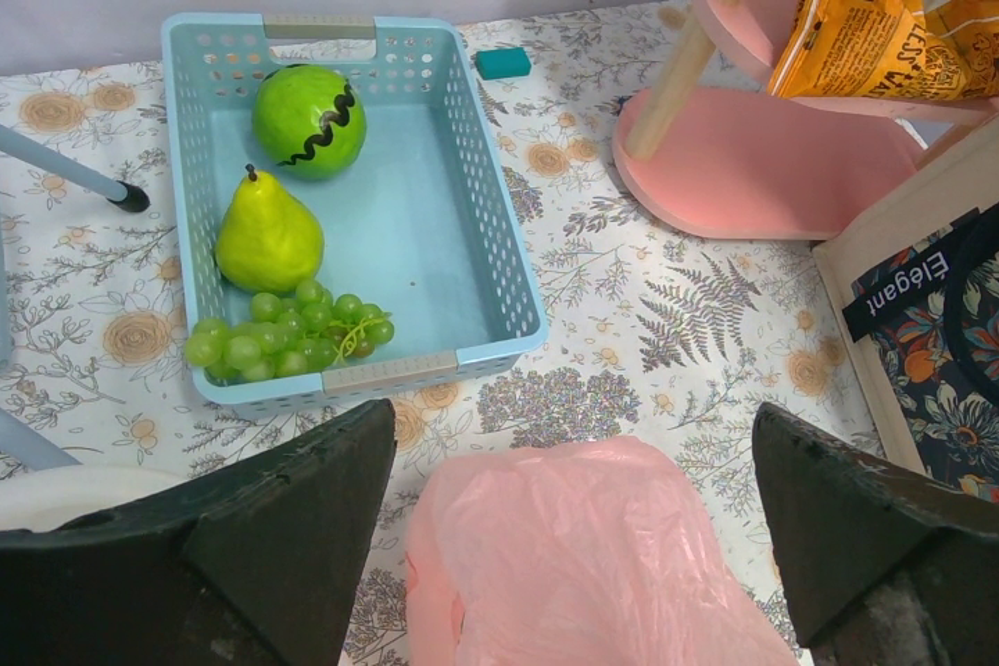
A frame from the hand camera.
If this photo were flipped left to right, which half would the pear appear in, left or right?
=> right
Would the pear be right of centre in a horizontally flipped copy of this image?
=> yes
